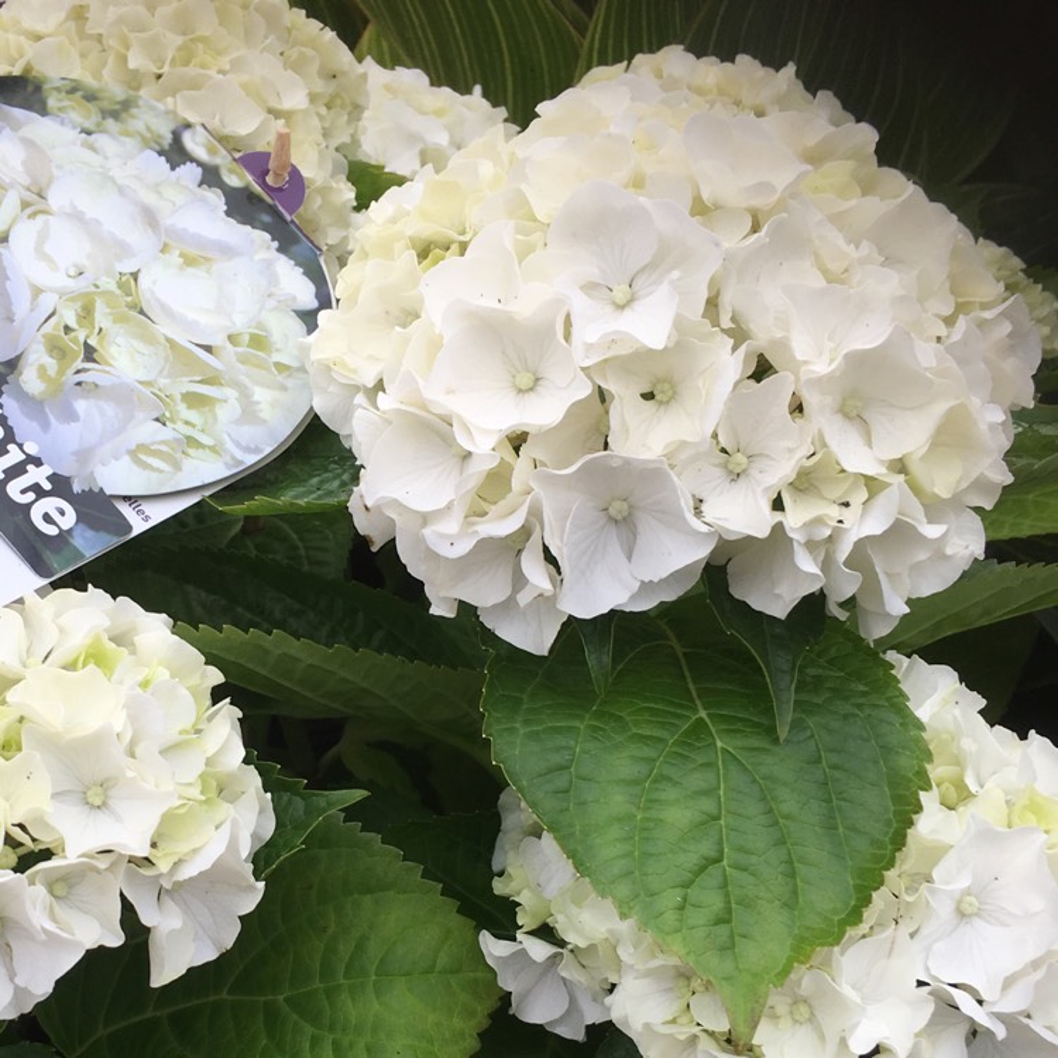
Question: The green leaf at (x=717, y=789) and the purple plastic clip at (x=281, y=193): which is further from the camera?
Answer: the purple plastic clip

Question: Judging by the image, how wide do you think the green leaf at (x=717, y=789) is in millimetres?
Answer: 97 mm

